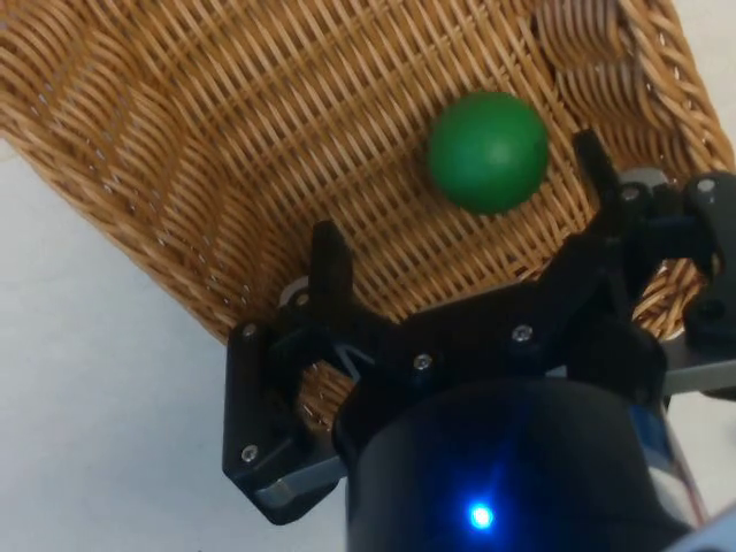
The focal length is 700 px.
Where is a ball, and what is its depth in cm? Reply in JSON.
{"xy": [489, 153], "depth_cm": 24.9}
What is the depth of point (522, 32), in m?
0.261
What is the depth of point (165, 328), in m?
0.340
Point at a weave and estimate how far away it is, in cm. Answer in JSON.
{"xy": [231, 138], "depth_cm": 27.4}
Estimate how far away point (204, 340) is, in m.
0.347
